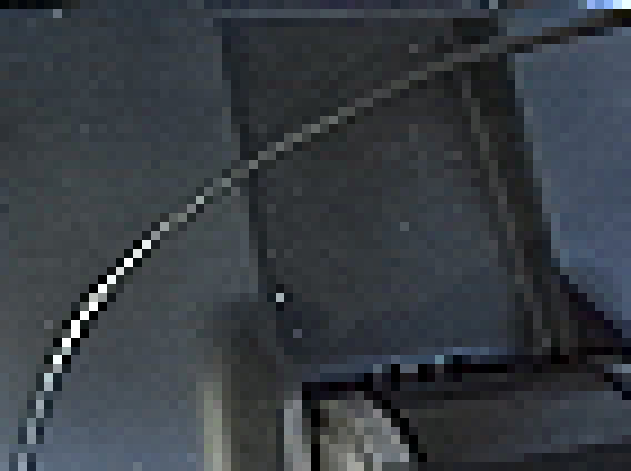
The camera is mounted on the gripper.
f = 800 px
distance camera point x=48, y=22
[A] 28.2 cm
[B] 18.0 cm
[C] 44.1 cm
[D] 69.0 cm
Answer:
[C] 44.1 cm
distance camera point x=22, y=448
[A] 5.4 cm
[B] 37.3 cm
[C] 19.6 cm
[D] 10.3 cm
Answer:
[B] 37.3 cm
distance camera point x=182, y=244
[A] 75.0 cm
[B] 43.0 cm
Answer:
[B] 43.0 cm
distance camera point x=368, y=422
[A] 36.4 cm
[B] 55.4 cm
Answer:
[A] 36.4 cm
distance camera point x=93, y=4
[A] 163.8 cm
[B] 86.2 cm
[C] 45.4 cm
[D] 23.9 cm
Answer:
[C] 45.4 cm
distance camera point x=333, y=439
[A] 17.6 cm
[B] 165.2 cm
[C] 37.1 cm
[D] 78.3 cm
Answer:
[C] 37.1 cm
